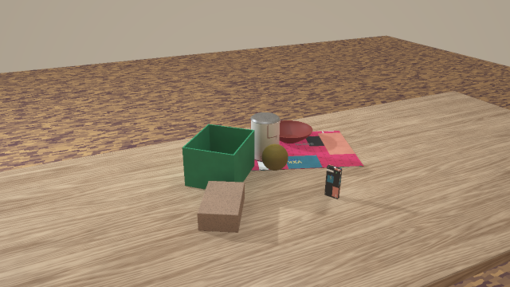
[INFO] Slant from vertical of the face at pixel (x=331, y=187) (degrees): 0
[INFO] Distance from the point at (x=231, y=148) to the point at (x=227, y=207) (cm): 26.2
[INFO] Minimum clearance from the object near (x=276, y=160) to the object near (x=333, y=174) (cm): 12.4
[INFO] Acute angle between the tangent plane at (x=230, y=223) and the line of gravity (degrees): 0
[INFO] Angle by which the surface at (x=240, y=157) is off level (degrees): 90
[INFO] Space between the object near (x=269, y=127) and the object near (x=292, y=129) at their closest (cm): 2.7
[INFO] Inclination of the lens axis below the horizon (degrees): 25
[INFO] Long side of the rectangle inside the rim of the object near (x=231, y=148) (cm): 13.7
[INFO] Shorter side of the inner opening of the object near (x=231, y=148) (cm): 11.5
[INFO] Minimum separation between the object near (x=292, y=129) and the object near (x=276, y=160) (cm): 8.6
